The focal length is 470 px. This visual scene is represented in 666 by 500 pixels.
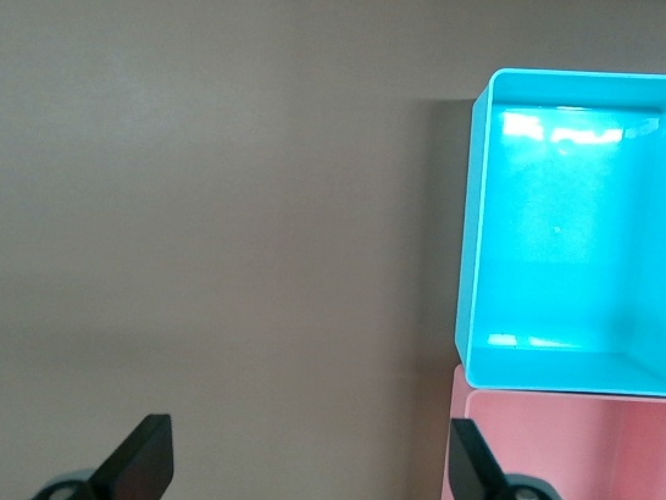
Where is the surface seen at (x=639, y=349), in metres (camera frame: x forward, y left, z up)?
(0.556, -0.372, -0.121)

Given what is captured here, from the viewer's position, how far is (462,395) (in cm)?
53.3

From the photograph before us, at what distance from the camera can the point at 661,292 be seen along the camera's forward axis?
0.52m

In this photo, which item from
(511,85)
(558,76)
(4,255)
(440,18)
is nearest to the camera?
(558,76)

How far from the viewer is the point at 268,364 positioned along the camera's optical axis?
1.962 feet

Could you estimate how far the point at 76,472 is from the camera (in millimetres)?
623

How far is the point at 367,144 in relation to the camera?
1.830ft

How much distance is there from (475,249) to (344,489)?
0.37 metres

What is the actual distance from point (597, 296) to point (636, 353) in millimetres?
83

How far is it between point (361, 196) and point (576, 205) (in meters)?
0.26

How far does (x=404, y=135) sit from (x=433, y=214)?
0.10m

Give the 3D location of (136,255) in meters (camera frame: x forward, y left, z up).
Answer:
(0.587, 0.243, -0.007)

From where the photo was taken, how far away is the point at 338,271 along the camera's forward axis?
57.9cm

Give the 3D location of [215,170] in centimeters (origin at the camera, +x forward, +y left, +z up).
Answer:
(56.9, 14.0, 9.5)

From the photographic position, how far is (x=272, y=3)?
541 millimetres

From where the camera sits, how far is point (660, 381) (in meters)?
0.50

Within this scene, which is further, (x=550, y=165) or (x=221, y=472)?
(x=221, y=472)

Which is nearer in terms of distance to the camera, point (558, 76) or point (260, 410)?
point (558, 76)

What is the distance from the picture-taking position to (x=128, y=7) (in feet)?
1.80

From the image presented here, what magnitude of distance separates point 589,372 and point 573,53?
36.5 centimetres

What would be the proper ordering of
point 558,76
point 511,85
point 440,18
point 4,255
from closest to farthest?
point 558,76 → point 511,85 → point 440,18 → point 4,255

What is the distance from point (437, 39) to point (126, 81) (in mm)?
365

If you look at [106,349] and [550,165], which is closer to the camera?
[550,165]
